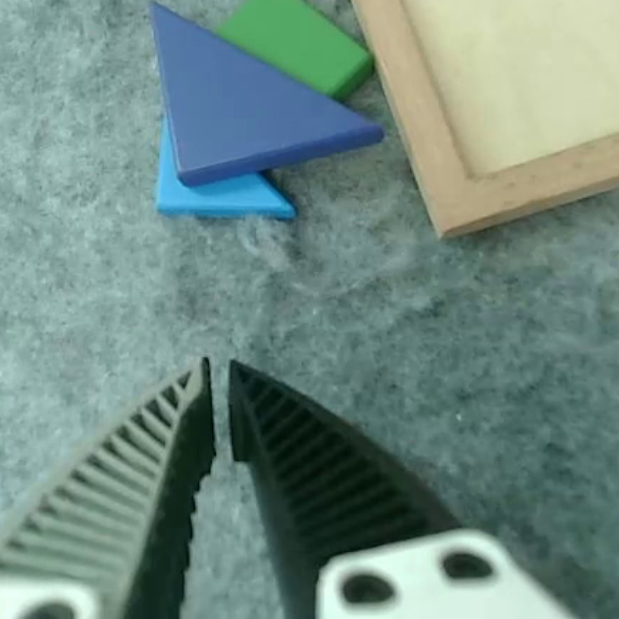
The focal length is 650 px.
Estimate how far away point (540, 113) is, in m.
0.147
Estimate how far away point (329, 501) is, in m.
0.091
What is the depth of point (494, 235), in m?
0.145
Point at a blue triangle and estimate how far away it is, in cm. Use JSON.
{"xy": [242, 117], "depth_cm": 14.2}
